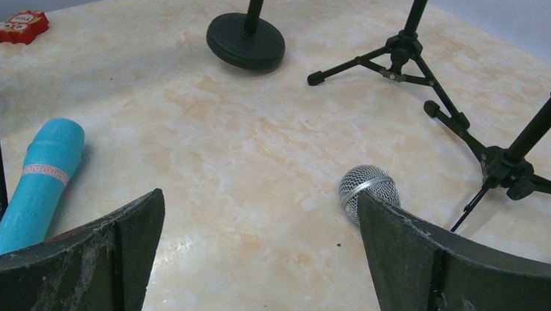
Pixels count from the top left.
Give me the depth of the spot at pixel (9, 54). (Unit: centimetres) 45.4
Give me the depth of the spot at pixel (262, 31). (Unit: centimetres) 44.7
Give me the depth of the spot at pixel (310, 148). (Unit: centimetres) 35.7
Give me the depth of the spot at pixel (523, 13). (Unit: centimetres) 51.9
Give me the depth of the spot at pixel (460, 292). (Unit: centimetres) 7.1
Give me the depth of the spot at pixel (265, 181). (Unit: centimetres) 32.7
